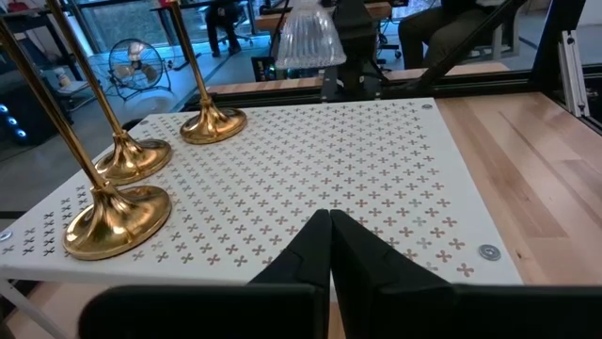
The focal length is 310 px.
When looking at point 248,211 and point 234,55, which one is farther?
point 234,55

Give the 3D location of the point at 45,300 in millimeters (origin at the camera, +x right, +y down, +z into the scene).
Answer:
(-297, 147, 347)

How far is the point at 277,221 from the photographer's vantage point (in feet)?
0.65

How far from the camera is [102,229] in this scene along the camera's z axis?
0.20 meters

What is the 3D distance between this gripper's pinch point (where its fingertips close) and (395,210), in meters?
0.10

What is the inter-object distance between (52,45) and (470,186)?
496.5 cm

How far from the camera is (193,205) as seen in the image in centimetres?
22.3

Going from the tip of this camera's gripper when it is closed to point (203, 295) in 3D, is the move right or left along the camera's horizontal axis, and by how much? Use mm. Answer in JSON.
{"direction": "left", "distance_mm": 21}

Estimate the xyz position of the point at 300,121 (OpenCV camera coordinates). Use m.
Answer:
(-0.003, -0.054, 0.319)

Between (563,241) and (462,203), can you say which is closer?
(462,203)

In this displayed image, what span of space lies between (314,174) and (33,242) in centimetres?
20.6

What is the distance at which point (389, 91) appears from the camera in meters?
0.66

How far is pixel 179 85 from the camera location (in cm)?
379.9

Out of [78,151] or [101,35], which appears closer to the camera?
[78,151]

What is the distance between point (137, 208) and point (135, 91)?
413.1 centimetres

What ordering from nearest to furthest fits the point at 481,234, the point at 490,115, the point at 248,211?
1. the point at 481,234
2. the point at 248,211
3. the point at 490,115

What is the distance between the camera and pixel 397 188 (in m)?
0.21

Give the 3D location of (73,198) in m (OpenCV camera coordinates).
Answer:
(-0.193, 0.021, 0.253)

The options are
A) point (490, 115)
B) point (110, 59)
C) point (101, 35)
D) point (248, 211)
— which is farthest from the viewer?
point (101, 35)

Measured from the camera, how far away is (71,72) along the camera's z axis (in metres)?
3.71

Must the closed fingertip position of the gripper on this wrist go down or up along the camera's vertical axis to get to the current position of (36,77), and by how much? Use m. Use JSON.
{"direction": "up", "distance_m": 0.070}

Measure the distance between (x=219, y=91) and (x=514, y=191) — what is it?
0.69m

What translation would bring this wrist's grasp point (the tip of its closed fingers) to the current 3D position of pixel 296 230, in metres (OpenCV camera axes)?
(-0.014, 0.017, 0.080)

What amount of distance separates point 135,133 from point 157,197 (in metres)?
0.16

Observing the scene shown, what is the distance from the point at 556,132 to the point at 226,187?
56.7 cm

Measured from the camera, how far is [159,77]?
365.8cm

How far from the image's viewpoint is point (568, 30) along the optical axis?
571 mm
